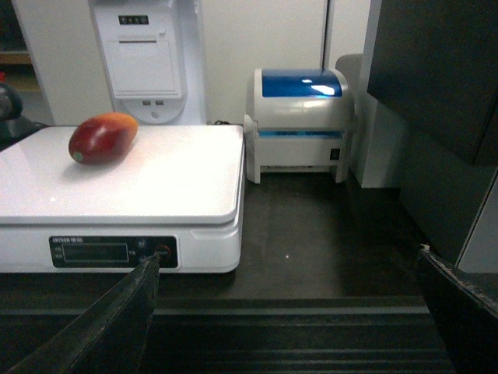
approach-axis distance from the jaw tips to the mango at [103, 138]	29 cm
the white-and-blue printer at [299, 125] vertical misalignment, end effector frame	9 cm down
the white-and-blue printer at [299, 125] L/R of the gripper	Right
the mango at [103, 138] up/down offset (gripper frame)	6 cm down
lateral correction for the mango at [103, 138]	Left
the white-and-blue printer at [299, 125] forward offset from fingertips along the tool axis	41 cm
